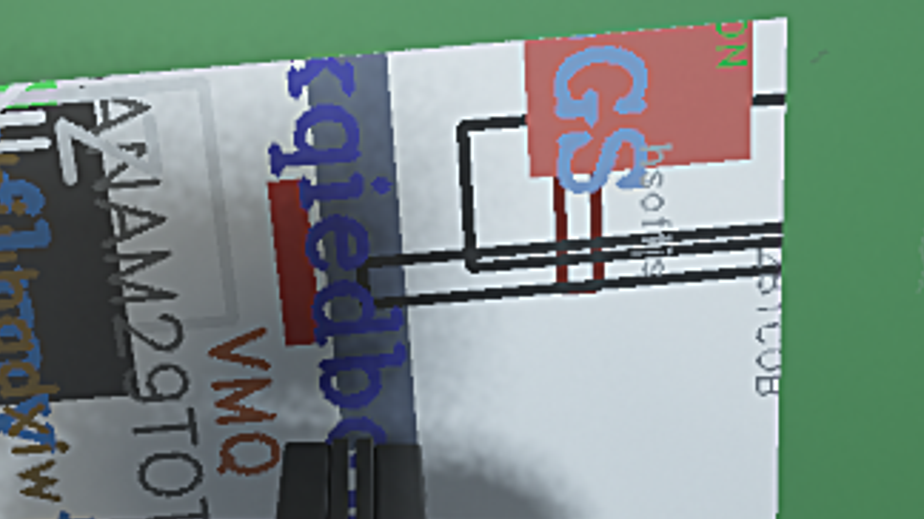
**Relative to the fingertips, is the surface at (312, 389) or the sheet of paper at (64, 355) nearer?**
The surface at (312, 389).

